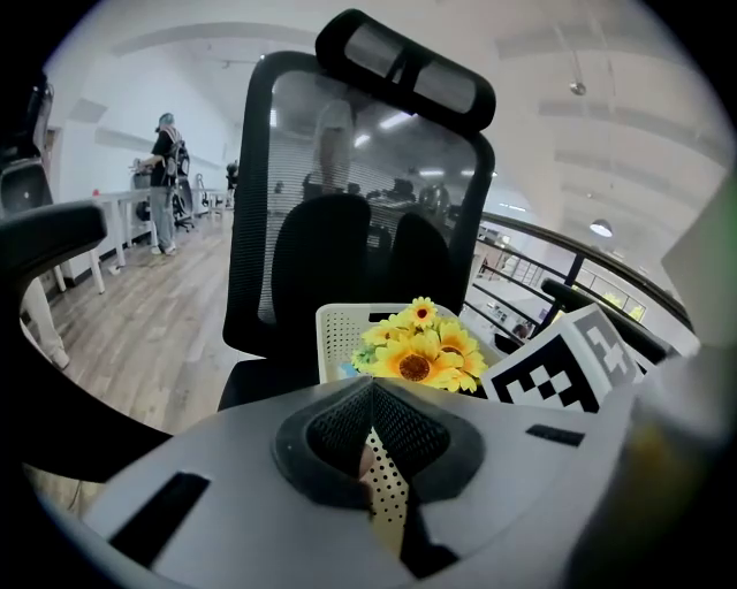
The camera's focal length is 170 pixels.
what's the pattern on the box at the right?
it has blocky black and white squares, like a fiducial marker.
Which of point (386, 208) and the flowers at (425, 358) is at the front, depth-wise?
the flowers at (425, 358)
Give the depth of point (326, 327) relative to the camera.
273 mm
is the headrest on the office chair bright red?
no, it's black
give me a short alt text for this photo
a wrist camera view of a black mesh office chair holding a basket and yellow artificial-looking flowers in a bright, open workspace.
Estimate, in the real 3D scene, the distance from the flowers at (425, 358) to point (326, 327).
158 mm
